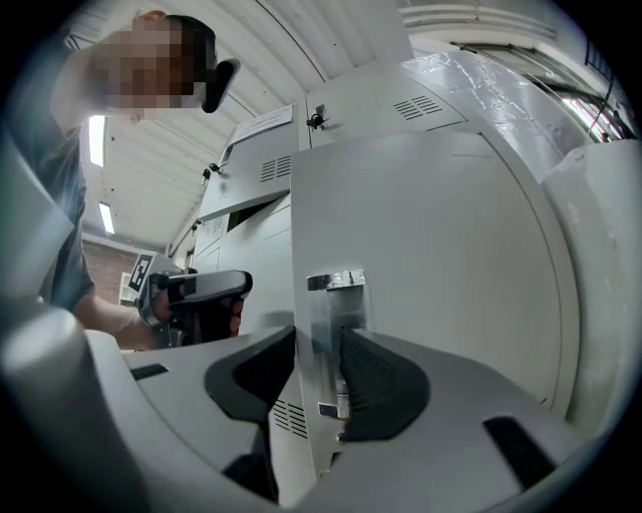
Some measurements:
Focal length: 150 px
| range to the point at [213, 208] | 30 centimetres |
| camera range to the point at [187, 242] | 280 centimetres |
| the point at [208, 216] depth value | 30 centimetres |
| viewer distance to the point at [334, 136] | 24 centimetres |
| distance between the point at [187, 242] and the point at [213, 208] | 374 centimetres |
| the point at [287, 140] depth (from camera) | 31 centimetres |
